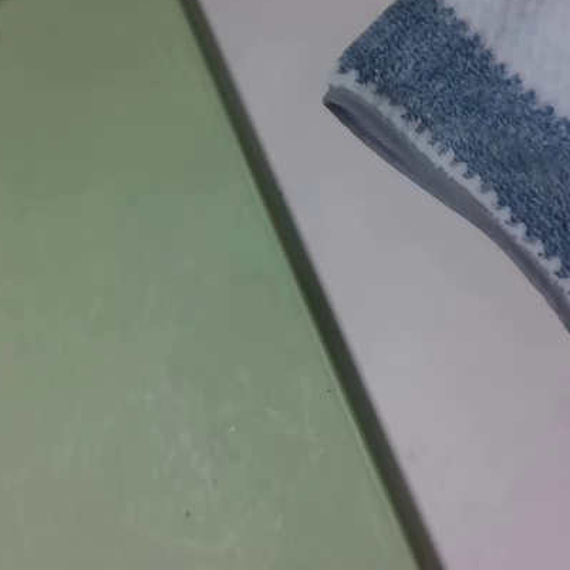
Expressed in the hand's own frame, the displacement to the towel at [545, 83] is 9.4 cm to the right, 0.3 cm up and 20.9 cm forward.
